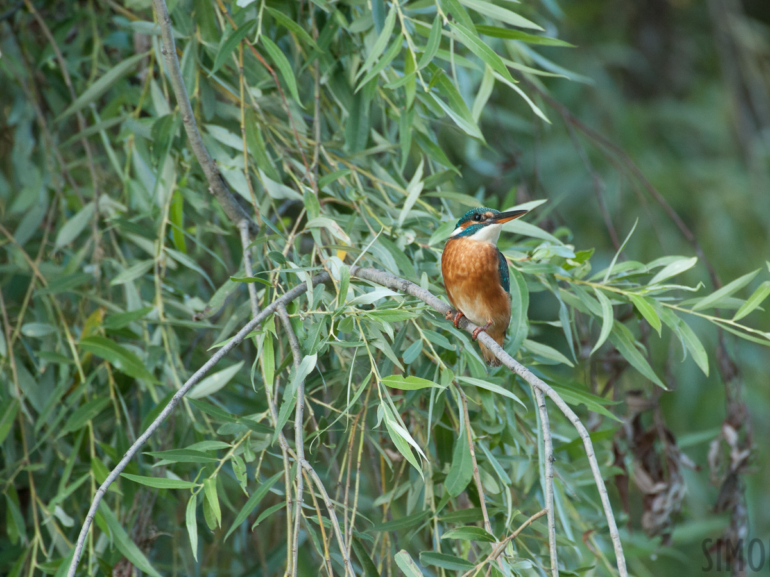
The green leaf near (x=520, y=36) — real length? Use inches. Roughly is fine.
3 inches.

